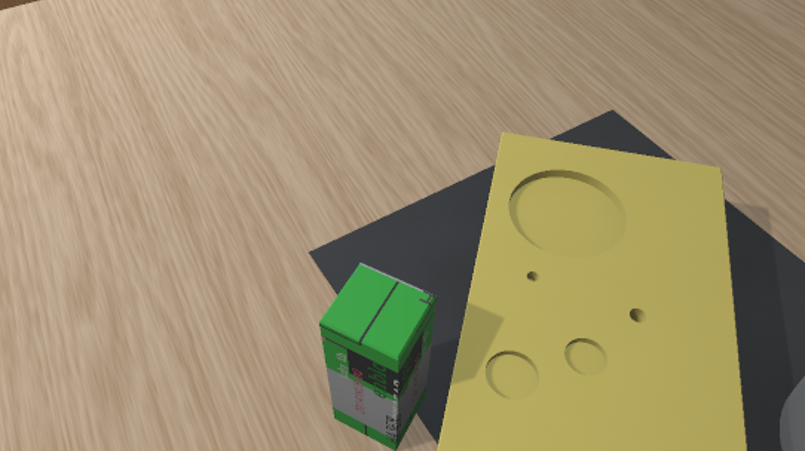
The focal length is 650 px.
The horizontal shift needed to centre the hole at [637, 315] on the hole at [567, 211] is 5.9 cm.
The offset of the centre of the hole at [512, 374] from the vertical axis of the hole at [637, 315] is 6.0 cm.
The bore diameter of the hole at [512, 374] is 2.1 cm.
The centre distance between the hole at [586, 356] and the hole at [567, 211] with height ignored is 7.5 cm.
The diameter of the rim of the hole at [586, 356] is 1.6 cm.
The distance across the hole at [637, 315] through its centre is 0.7 cm.
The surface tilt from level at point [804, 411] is 86°.
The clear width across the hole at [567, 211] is 5.3 cm.
